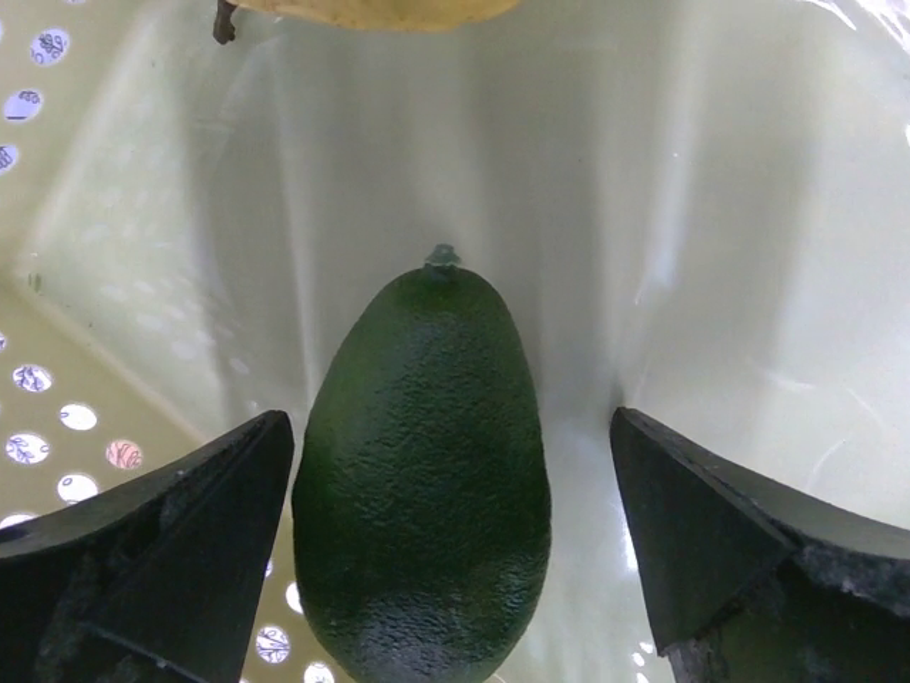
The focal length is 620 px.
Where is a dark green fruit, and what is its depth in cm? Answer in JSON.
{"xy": [420, 490], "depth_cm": 10.7}
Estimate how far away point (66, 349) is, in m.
0.163
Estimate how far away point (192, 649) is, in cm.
9.5
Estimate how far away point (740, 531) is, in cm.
8.3
